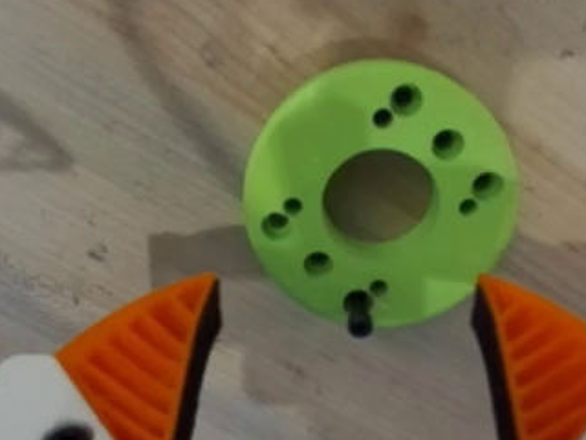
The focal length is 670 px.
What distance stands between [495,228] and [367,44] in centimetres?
7.4

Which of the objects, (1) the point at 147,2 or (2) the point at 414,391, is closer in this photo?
(1) the point at 147,2

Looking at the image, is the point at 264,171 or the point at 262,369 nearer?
the point at 264,171

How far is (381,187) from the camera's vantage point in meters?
0.233

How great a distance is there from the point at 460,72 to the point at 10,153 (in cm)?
15.6

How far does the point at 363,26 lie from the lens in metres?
0.218

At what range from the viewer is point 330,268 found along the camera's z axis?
226mm

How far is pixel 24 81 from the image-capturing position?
22.9 cm

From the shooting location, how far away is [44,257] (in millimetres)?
250

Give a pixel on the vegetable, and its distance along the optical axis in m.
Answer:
(378, 191), 0.233 m

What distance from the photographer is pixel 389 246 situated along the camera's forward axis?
231 millimetres

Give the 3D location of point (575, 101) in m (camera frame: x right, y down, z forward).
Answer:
(0.095, -0.040, 0.223)

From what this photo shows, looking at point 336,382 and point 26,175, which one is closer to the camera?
point 26,175

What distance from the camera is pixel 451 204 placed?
8.65 inches

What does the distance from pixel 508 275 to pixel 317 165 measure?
0.086 m

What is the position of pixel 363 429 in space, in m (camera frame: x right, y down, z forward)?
(0.029, 0.086, 0.269)

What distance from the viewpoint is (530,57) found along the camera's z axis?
8.62 inches

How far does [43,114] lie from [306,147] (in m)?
0.091
